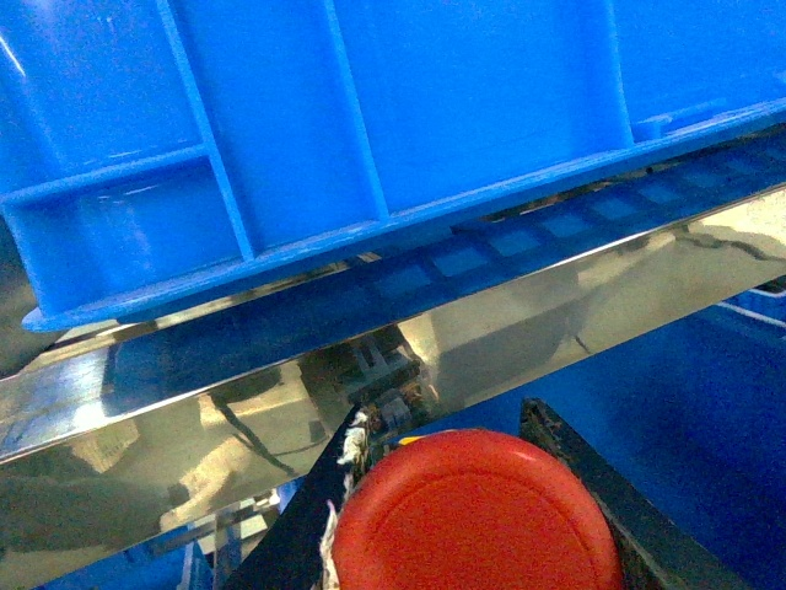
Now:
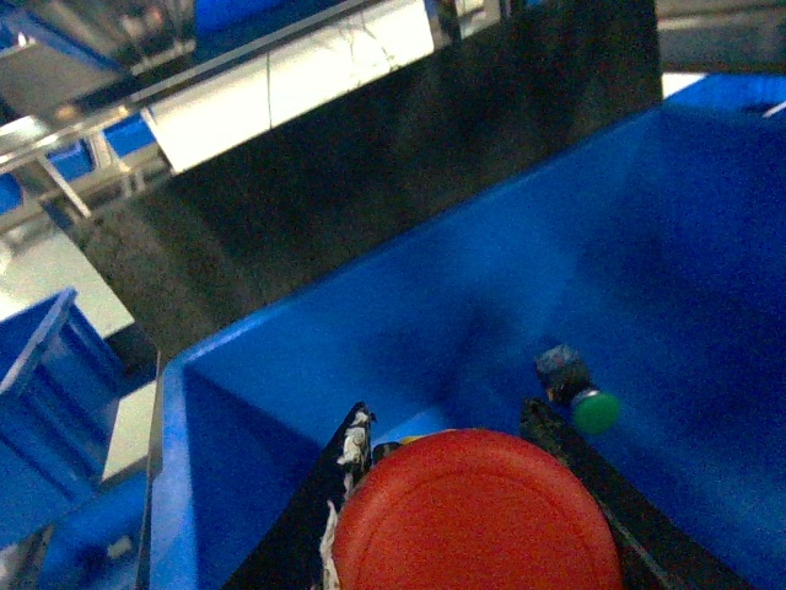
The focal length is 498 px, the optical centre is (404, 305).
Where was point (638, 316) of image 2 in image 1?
[661, 477]
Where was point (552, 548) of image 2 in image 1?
on the gripper
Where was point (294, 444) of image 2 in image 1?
hidden
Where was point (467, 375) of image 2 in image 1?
hidden
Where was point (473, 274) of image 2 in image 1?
hidden
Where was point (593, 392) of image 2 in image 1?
hidden
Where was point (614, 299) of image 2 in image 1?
[641, 457]
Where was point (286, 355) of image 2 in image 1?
hidden
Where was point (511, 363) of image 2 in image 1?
hidden
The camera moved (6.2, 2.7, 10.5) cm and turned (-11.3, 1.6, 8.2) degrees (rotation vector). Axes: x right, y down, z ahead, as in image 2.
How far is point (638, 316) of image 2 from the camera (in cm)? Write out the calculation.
Match in image 1: (661, 477)
Lens distortion: small
Corrected for the turn = (661, 477) rotated by (11.3, -1.6, -8.2) degrees = (648, 337)
Disparity in y = 337 - 316 = 21 px
Pixels from centre = 337 - 305 = 32 px
Depth = (focal length × move down - pixels from centre × move ahead) / disparity = (498 × 2.7 - 32 × 10.5) / 21 = (1344.6 - 336) / 21 = 1008.6 / 21 = 48.0 cm
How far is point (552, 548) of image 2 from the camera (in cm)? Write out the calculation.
Match in image 1: it moves with the camera, so can't triangulate
Depth ≈ 6.4 cm
